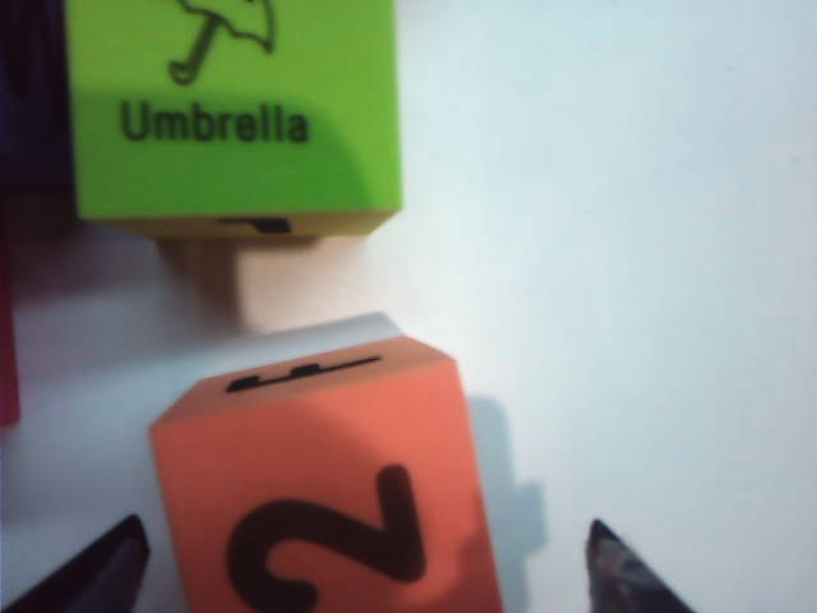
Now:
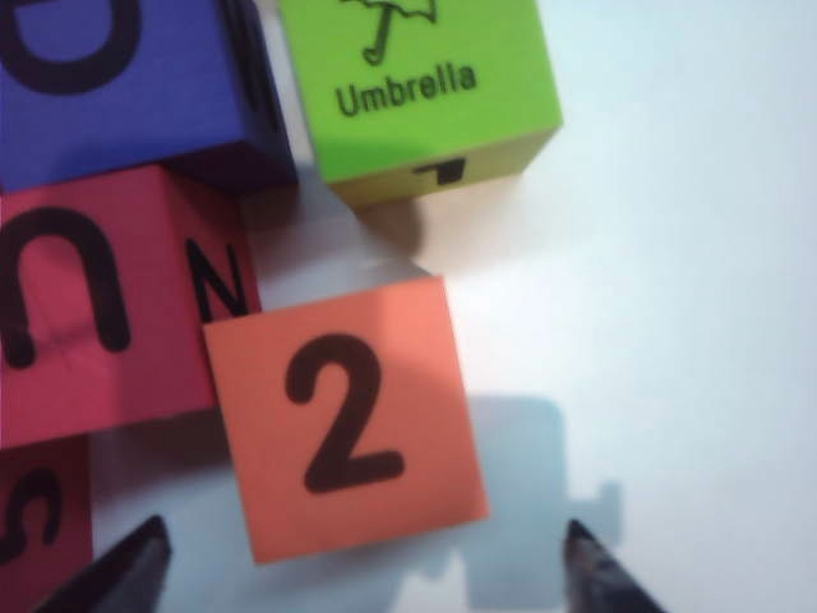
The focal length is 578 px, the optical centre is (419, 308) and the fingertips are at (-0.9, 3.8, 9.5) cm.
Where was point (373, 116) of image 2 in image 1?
[166, 148]
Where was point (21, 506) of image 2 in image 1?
out of view
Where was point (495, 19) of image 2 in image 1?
[344, 69]
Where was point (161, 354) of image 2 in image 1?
out of view
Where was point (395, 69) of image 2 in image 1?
[207, 96]
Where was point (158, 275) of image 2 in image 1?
out of view
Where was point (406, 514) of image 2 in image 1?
out of view
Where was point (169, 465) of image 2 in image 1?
out of view
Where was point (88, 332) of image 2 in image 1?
out of view
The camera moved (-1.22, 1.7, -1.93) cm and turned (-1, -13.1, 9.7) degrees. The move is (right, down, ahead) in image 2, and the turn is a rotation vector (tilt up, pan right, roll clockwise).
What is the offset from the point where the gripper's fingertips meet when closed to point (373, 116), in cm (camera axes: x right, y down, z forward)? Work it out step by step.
Same point in image 1: (166, 148)
Lens distortion: small
Corrected for the turn = (166, 148) rotated by (1, 13.1, -9.7) degrees = (288, 180)
Parallax in x = 288 - 373 = -85 px
Pixels from centre = 288 - 419 = -131 px
Depth = (focal length · move right - pixels from centre · move ahead) / parallax = (578 · (-1.22) - (-131) · (-1.93)) / (-85) = (-705.16 - 252.83) / (-85) = -957.99 / (-85) = 11.3 cm
Right of the camera = (x - centre x) · depth / focal length = (373 - 419) · 11.3 / 578 = -0.9 cm
Down from the camera = (y - centre y) · depth / focal length = (116 - 308) · 11.3 / 578 = -3.8 cm
Offset = (right, down, depth) - fingertips = (-0.9, -3.8, 11.3) - (-0.9, 3.8, 9.5) = (0.0, -7.6, 1.8) cm
Between the fingers? no
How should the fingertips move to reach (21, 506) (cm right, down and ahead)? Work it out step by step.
Same point in image 1: out of view, so can't triangulate
Estimated depth ≈ 14.1 cm
Right of the camera = (x - centre x) · depth / focal length = (21 - 419) · 14.1 / 578 = -9.7 cm
Down from the camera = (y - centre y) · depth / focal length = (506 - 308) · 14.1 / 578 = 4.8 cm
Offset = (right, down, depth) - fingertips = (-9.7, 4.8, 14.1) - (-0.9, 3.8, 9.5) = (-8.8, 1.0, 4.6) cm
Between the fingers? no
